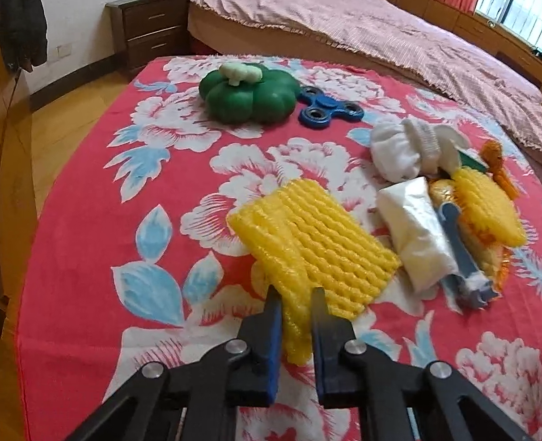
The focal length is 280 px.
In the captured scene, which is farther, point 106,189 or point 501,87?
point 501,87

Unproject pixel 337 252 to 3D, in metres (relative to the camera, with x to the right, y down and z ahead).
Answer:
(0.033, 0.016, 0.135)

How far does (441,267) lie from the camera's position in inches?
5.16

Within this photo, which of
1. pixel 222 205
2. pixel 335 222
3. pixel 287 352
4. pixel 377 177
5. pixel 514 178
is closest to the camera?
pixel 287 352

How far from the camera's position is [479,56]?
110.7 cm

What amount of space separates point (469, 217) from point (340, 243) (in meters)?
0.094

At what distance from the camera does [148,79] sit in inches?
10.85

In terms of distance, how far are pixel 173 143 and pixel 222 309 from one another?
137 mm

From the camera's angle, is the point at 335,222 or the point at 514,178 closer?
the point at 335,222

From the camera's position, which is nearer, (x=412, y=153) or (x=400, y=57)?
(x=412, y=153)

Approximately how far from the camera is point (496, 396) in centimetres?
10.1

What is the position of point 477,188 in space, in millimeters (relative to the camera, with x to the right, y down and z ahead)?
(144, -24, 152)

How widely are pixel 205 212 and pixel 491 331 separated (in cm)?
20.7

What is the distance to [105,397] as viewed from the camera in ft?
0.317

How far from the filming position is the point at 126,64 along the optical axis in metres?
1.260

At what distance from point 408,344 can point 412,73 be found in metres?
0.817

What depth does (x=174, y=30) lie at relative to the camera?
49.00 inches

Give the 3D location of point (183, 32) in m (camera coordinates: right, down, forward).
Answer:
(-0.548, -1.103, 1.290)

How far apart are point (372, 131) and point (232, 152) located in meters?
0.113

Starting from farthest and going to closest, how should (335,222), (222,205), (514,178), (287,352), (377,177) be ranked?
(514,178) → (377,177) → (222,205) → (335,222) → (287,352)

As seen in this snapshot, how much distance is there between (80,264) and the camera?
0.137 m

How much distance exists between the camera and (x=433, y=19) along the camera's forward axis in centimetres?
198.8

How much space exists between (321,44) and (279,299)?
965mm
